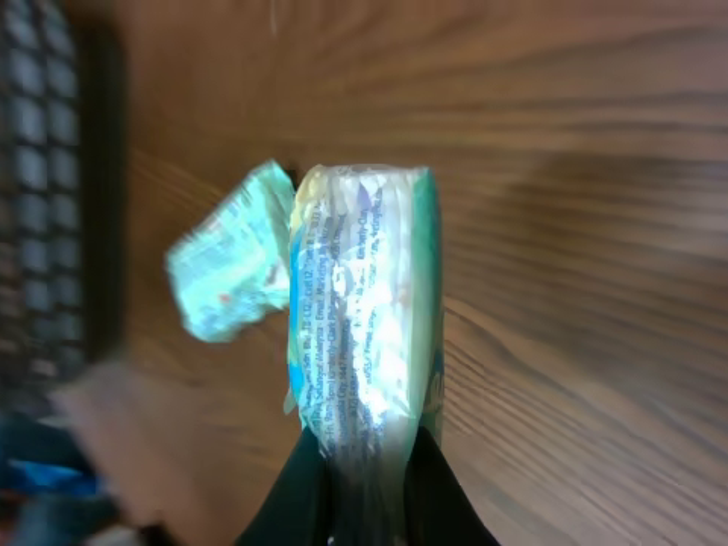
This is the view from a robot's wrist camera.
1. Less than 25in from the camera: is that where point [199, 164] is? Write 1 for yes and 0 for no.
1
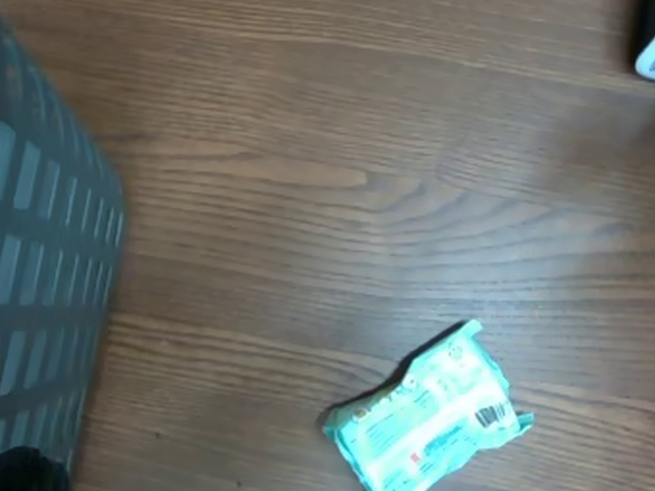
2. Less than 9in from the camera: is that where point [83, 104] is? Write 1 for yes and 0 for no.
0
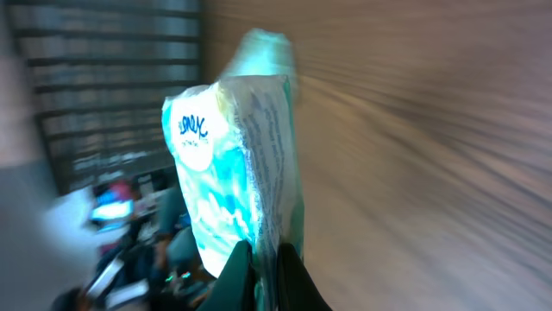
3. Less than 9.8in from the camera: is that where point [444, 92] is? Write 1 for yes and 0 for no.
1
